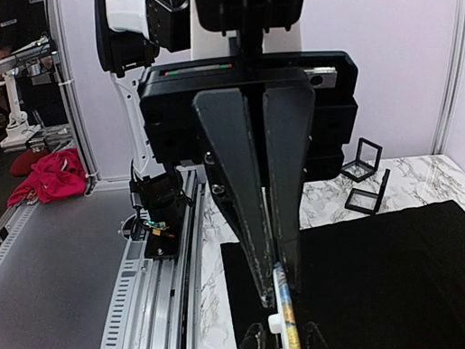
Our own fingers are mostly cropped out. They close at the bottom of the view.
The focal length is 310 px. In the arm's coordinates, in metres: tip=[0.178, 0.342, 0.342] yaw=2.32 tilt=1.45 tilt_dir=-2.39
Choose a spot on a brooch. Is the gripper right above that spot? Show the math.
Brooch: at (287, 317)
Where the gripper would land: (282, 335)
Offset right in the picture ≈ 0.002 m
Offset up in the picture ≈ -0.006 m, after correcting for the viewing angle (in raw pixels, the point is above the landing spot)
Picture right, in the arm's axes = (cos(yaw), sin(yaw)) = (cos(2.32), sin(2.32)) = (-0.681, 0.732)
Picture up, in the arm's axes = (-sin(yaw), cos(yaw)) = (-0.732, -0.681)
Move = offset right × picture right + offset up × picture up = 0.002 × (-0.681, 0.732) + (-0.006) × (-0.732, -0.681) = (0.003, 0.006) m
New position = tip + move = (0.178, 0.342) + (0.003, 0.006) = (0.181, 0.348) m
Length of the move = √(0.003² + 0.006²) = 0.007 m
Lined up (within 0.02 m)? 0.007 < 0.02, so yes
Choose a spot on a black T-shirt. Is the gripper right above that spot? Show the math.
Black T-shirt: at (423, 304)
Where the gripper would land: (282, 335)
Offset right in the picture ≈ 0.227 m
Offset up in the picture ≈ 0.206 m
Picture right, in the arm's axes = (cos(yaw), sin(yaw)) = (cos(2.32), sin(2.32)) = (-0.681, 0.732)
Picture up, in the arm's axes = (-sin(yaw), cos(yaw)) = (-0.732, -0.681)
Move = offset right × picture right + offset up × picture up = 0.227 × (-0.681, 0.732) + 0.206 × (-0.732, -0.681) = (-0.305, 0.026) m
New position = tip + move = (0.178, 0.342) + (-0.305, 0.026) = (-0.127, 0.368) m
Length of the move = √((-0.305)² + 0.026²) = 0.306 m
Lined up (within 0.02 m)? 0.306 ≥ 0.02, so no
